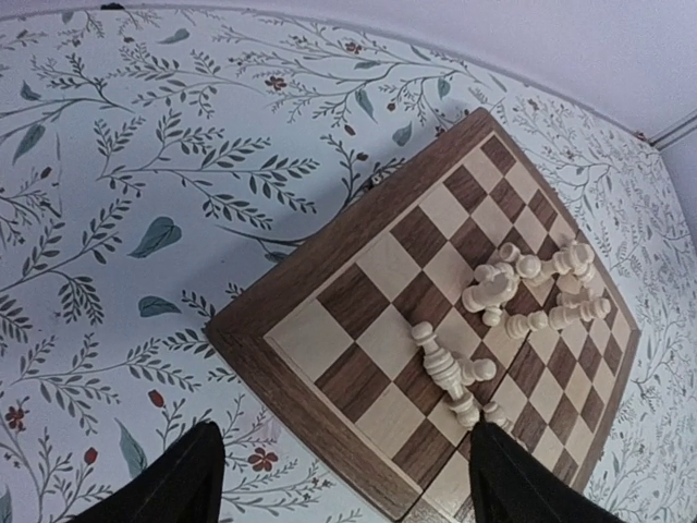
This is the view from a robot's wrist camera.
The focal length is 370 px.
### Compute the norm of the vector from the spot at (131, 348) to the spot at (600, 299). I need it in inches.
11.2 inches.

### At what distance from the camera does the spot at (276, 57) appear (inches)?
10.2 inches.

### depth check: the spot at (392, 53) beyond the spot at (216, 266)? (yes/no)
Yes.

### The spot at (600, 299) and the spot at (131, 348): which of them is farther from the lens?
The spot at (600, 299).

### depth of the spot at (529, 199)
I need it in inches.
10.9 inches.

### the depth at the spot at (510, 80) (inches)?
15.0 inches.

